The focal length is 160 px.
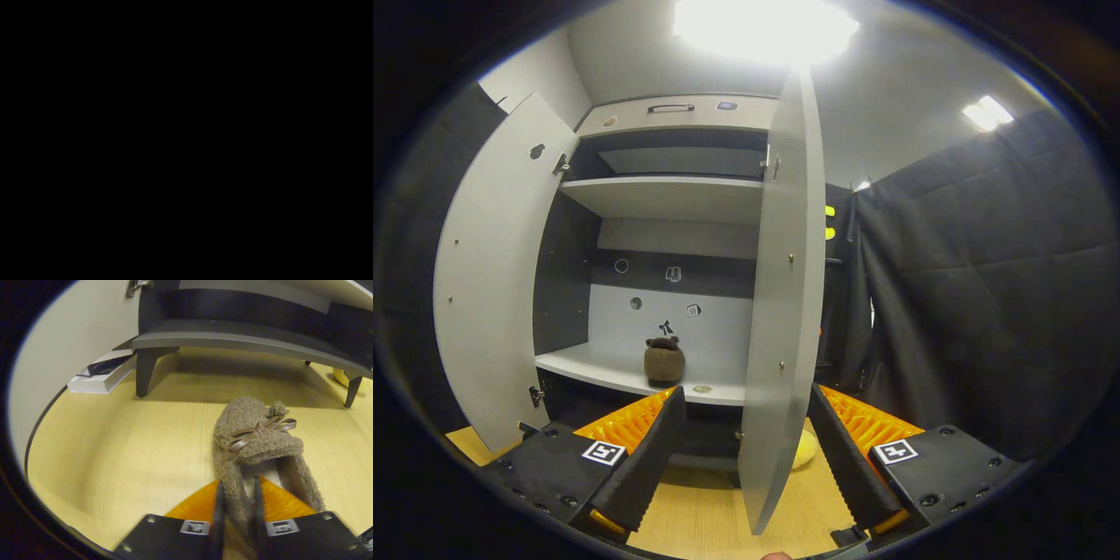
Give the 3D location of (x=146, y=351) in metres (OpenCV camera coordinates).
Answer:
(-0.074, -0.124, 0.231)

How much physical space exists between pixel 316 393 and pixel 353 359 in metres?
0.148

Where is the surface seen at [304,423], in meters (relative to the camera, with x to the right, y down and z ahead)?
(0.201, 0.011, 0.212)

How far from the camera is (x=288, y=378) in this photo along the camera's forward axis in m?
0.316

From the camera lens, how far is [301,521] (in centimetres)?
5.3

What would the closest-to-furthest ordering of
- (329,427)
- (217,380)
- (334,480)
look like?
(334,480)
(329,427)
(217,380)

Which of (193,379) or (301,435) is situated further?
(193,379)

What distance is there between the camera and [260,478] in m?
0.132

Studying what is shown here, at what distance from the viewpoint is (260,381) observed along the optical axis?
1.020ft

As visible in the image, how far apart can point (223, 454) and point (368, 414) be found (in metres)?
0.439

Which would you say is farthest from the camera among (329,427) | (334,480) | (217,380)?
(217,380)

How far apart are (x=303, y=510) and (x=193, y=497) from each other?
0.089m

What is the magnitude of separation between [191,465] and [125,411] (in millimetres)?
166

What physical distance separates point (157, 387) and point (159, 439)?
0.472 ft

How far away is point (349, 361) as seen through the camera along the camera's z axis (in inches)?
6.03

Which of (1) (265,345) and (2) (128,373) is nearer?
(1) (265,345)

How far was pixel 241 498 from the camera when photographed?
0.115 m

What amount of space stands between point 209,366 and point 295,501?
14.34 inches

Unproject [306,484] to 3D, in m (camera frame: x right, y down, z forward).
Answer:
(0.107, 0.076, 0.103)

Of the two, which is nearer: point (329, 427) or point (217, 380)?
point (329, 427)

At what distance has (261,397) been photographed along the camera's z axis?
26.9 centimetres

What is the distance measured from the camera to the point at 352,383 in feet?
0.606

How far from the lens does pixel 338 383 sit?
11.79 inches
